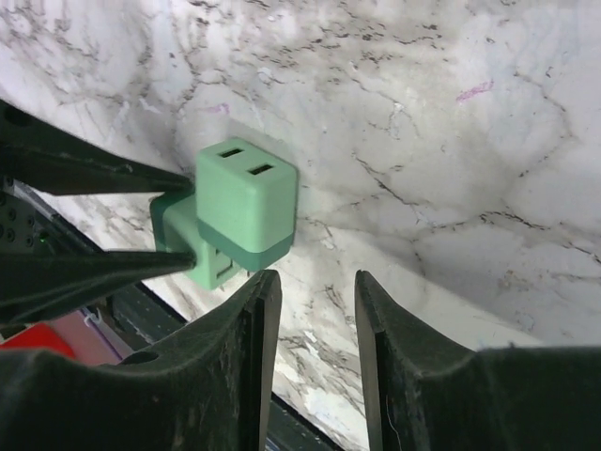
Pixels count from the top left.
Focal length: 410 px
closer: the spot at column 120, row 334 or the spot at column 35, row 334:
The spot at column 120, row 334.
lens-to-spot at column 336, row 100 distance:
14.4 cm.
measured depth of the spot at column 26, row 30:
29.3 cm.
front-most of the spot at column 193, row 251, the spot at column 434, row 119:
The spot at column 434, row 119.
camera depth of the spot at column 17, row 263:
15.5 cm.
the spot at column 193, row 251 / the spot at column 336, row 100 distance:
11.4 cm.
